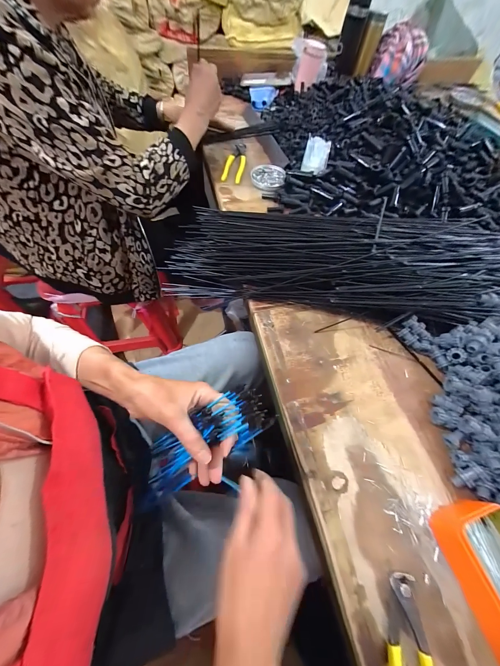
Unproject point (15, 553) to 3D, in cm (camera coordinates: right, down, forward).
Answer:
(-16.7, 15.8, 17.6)

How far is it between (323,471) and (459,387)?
238 mm

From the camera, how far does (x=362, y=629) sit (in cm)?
26.2

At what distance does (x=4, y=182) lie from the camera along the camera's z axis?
47.5 centimetres

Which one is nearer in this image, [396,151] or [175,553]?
[175,553]

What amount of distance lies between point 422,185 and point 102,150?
687 mm

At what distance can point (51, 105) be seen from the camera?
1.262ft

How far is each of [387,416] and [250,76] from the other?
1132mm

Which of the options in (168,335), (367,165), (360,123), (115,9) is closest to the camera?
(367,165)

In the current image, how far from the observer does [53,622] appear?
16.8 centimetres

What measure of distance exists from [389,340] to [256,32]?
2129mm

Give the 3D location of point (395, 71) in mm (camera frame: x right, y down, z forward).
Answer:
(491, -880, 831)

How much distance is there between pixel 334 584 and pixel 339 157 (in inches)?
32.37

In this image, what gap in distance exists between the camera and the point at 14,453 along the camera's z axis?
19.5 cm

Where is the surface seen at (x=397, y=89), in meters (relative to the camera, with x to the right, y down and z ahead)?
(0.429, -0.711, 0.720)

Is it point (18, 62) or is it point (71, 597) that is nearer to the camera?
point (71, 597)

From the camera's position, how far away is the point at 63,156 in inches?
16.91

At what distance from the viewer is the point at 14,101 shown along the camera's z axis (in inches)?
14.69

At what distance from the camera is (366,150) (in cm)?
59.8

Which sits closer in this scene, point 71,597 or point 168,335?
point 71,597

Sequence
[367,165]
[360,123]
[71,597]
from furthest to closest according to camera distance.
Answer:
1. [360,123]
2. [367,165]
3. [71,597]

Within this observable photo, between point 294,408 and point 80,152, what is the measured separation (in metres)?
0.563

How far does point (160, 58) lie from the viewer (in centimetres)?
143.9
